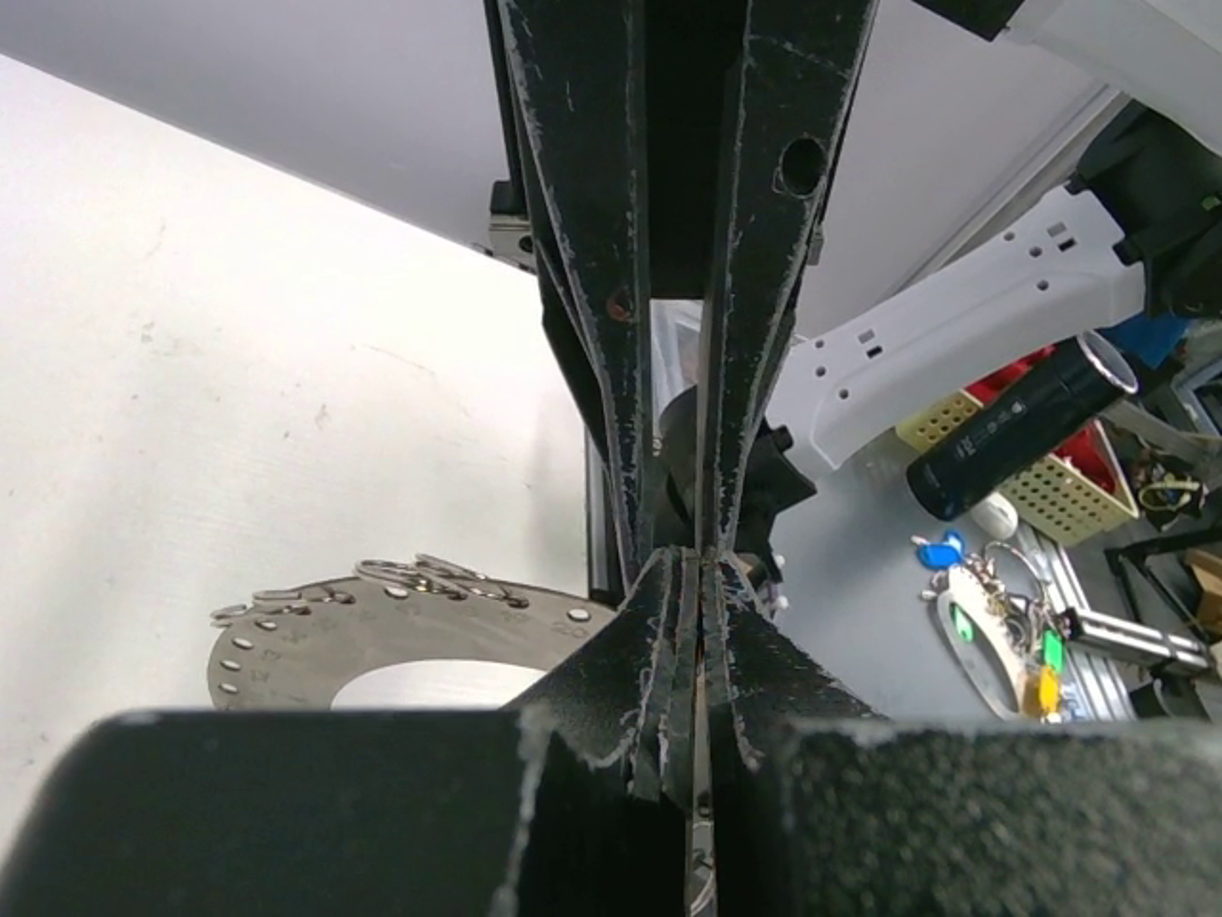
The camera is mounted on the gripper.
One statement says the yellow basket at [1066, 507] is right of the image centre; another says it is left. Which should be accepted, the first or the second?
The first.
If the photo were mistakenly rotated 180 degrees and then flipped left-to-right, which side of centre would the black cylinder at [1083, 377] be on, right or left?
Right.
Is the black cylinder at [1083, 377] neither right of the centre nor in the exact middle of the photo?
No.
